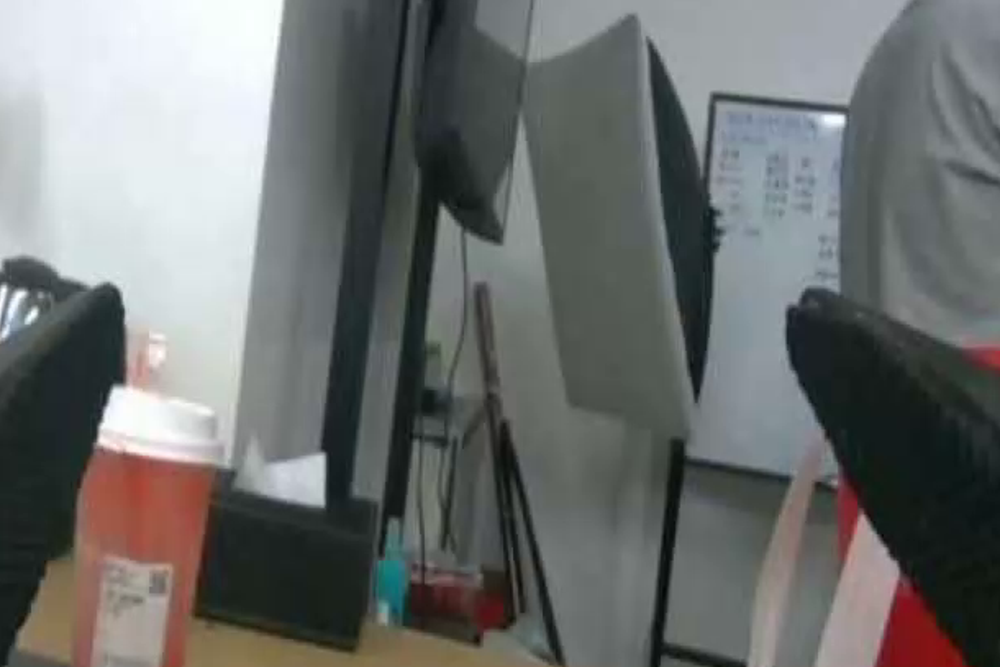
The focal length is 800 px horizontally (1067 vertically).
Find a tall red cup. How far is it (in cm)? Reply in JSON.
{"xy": [158, 453], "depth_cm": 43.4}
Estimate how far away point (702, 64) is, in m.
3.19
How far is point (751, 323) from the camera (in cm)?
282.0
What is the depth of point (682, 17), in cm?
320.9
